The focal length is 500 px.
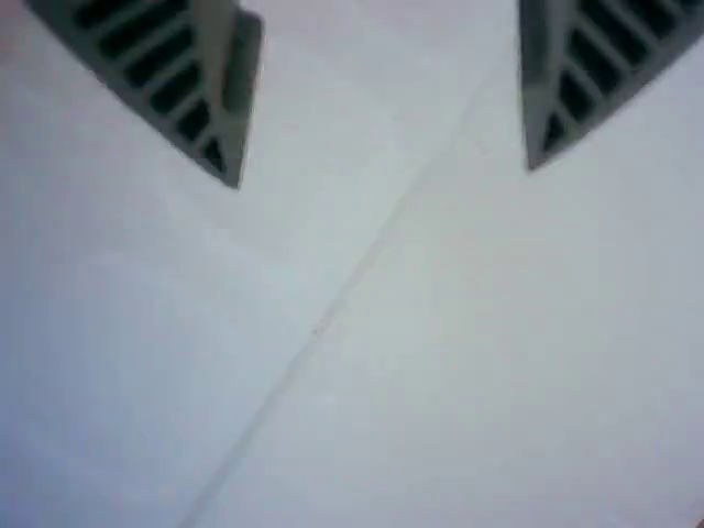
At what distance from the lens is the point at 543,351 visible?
0.275m

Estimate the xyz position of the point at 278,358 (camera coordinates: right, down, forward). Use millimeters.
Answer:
(-33, 54, 271)

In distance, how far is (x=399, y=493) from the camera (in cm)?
27.5

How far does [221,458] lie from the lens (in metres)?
0.272

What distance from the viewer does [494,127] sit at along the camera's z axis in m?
0.269

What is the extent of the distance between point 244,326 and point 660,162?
0.792ft

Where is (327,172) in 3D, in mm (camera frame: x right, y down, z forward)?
(-7, -46, 267)

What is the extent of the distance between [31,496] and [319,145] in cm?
24.5

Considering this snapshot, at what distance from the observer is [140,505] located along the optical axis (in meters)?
0.271

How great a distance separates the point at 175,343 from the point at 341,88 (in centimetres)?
16.2

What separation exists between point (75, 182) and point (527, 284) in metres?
0.247

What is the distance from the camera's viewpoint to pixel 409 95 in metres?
0.267

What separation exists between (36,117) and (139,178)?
0.061m

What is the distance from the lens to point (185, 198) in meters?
0.266

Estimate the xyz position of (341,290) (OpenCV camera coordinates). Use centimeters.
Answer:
(0.1, 1.8, 27.0)

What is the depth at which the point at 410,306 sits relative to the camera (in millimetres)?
272

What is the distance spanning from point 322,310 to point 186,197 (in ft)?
0.310

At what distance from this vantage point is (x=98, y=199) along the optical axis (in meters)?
0.264
